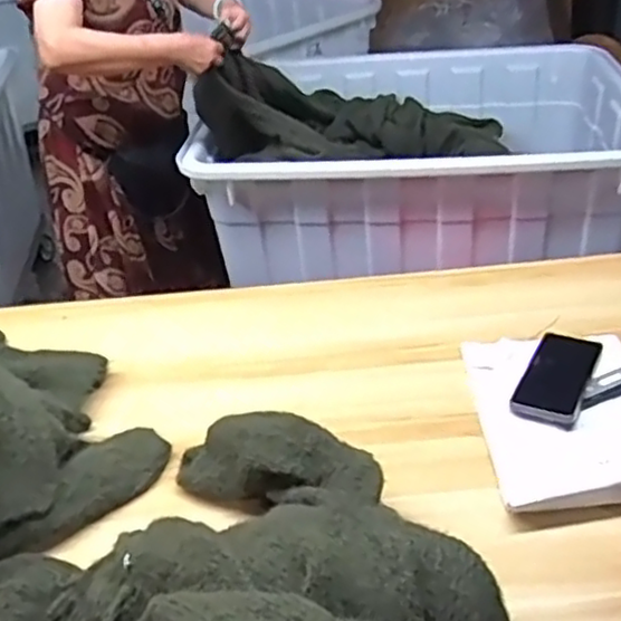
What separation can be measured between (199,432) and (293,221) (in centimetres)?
70.3

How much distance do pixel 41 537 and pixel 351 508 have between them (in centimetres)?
32.9

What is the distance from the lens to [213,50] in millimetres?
1354

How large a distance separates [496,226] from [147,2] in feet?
2.655

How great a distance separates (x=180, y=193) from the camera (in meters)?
1.569

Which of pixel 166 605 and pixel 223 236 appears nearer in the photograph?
pixel 166 605

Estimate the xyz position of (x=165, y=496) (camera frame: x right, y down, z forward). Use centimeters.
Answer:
(-15.9, 20.3, 83.1)

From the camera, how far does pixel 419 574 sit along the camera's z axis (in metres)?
0.571

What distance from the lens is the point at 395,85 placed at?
1.974 m

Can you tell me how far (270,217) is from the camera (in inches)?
59.42

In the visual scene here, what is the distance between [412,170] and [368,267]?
12.09 inches

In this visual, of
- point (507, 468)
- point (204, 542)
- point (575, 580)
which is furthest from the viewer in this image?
point (507, 468)

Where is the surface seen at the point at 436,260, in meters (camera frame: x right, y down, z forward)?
(0.269, -0.108, 1.591)

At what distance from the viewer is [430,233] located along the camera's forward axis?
1528mm

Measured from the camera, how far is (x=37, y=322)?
3.705 feet

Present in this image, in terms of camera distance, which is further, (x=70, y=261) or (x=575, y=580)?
(x=70, y=261)

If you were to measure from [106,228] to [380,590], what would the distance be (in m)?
1.174

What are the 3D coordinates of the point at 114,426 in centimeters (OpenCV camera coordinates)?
(-24.4, 14.3, 93.9)

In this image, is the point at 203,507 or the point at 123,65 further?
the point at 123,65

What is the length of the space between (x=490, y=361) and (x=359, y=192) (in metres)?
0.572

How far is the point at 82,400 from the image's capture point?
3.116 feet

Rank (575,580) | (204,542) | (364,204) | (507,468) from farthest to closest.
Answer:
(364,204) → (507,468) → (575,580) → (204,542)

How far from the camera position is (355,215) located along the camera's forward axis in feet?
4.907
